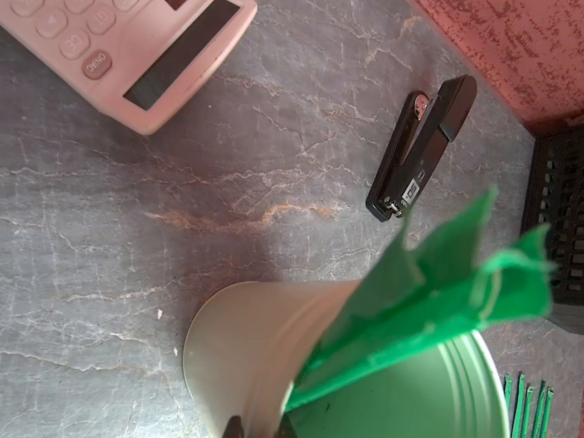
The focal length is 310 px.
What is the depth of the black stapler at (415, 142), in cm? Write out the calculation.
Real size ≈ 5.7 cm
Edge pixels: (394, 130), (440, 157)
Size in the image = sqrt((440 - 394)^2 + (157 - 130)^2) = 53 px
Depth = focal length * real size / size in the image = 310 * 5.7 / 53 = 33.3 cm
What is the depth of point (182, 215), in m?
0.224
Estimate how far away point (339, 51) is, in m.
0.296
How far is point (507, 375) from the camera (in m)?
0.467
